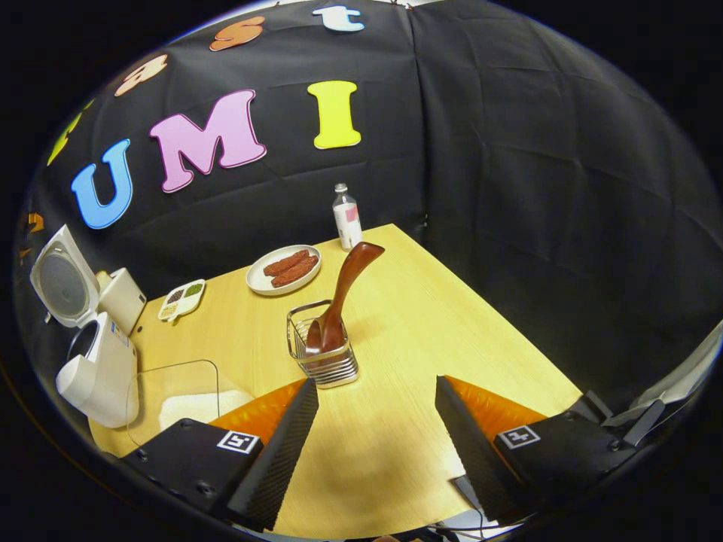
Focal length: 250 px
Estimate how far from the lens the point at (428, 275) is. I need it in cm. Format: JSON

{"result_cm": 49.6}

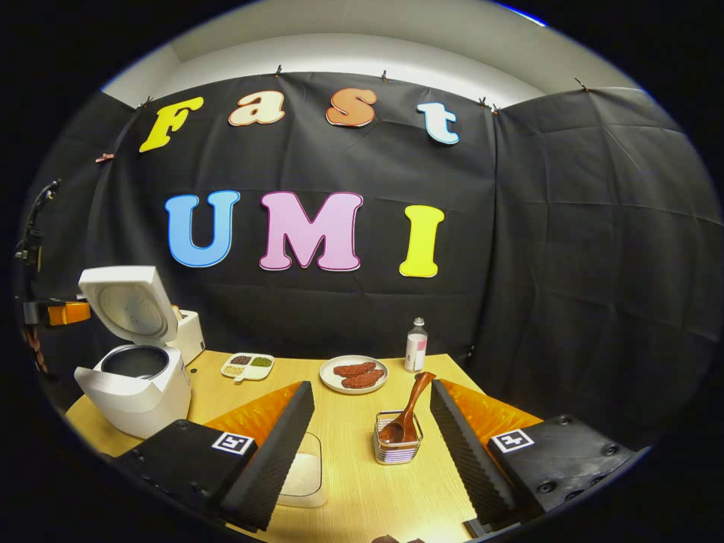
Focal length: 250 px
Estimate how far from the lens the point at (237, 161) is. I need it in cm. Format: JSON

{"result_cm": 73.5}

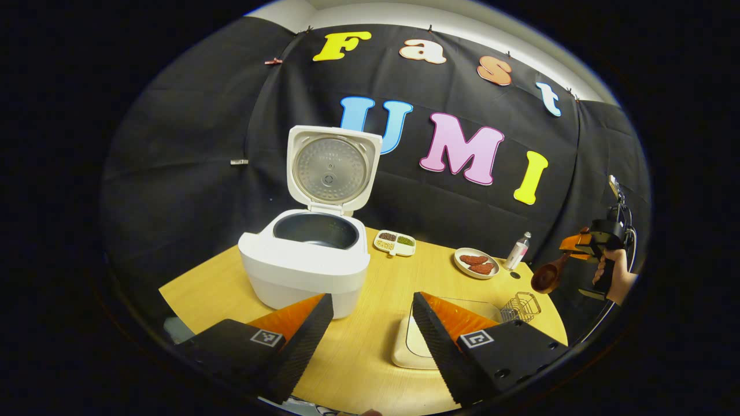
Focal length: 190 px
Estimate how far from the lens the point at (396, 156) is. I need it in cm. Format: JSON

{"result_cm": 75.6}

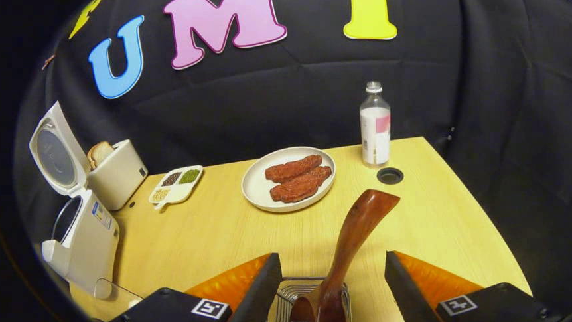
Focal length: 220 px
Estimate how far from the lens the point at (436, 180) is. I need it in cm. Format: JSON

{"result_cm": 33.6}

